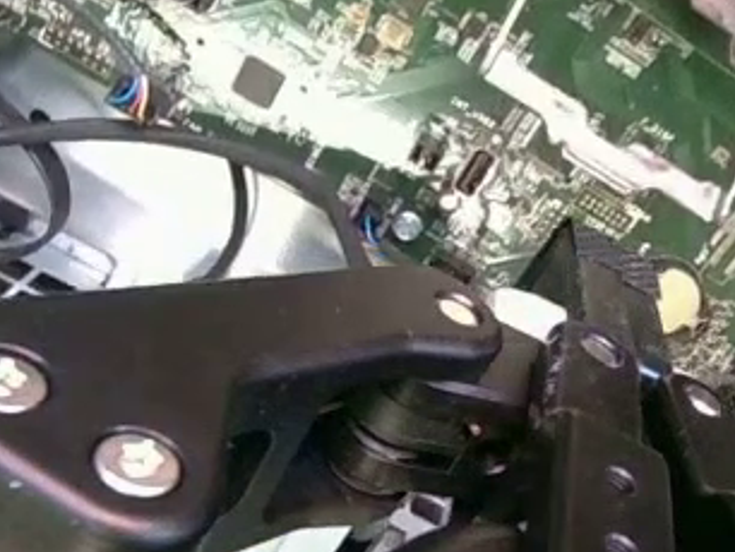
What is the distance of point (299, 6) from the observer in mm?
248

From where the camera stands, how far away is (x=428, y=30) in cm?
24.5

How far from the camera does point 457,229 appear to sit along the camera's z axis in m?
0.27

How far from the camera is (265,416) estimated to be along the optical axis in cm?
9.5

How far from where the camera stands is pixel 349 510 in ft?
0.36

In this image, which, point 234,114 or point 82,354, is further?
point 234,114

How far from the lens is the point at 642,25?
23.5 centimetres

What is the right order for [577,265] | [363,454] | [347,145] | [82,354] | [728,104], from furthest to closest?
[347,145]
[728,104]
[577,265]
[363,454]
[82,354]

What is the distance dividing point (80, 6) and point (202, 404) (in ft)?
0.65

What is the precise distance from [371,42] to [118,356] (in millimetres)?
177

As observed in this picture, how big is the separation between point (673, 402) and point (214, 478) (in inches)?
2.97

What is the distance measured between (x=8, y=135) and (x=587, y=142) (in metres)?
0.14

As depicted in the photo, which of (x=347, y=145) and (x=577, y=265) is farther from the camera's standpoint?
(x=347, y=145)

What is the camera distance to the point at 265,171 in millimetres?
258

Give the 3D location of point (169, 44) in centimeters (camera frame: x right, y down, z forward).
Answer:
(-4.9, -5.9, 25.8)

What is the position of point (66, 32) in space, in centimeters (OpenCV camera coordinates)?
(-7.5, -6.2, 26.1)

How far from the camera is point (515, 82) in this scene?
0.25 m

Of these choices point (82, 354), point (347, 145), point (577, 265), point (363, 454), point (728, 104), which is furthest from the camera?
point (347, 145)

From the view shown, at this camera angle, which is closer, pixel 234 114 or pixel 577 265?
pixel 577 265

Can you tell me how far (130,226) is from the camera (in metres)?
0.29

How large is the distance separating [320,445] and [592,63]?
160 mm

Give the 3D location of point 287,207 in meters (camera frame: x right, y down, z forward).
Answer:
(-0.022, -0.019, 0.284)
